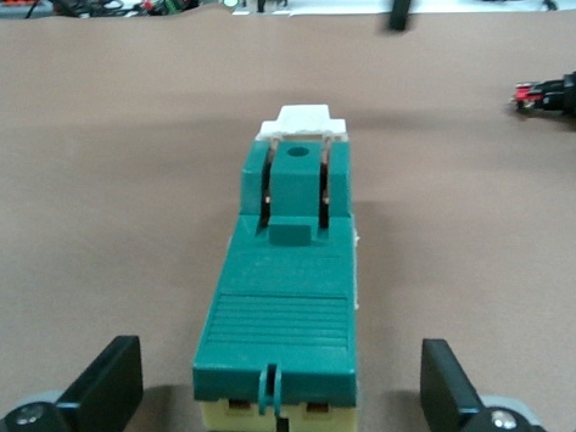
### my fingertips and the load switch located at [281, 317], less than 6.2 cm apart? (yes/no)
yes

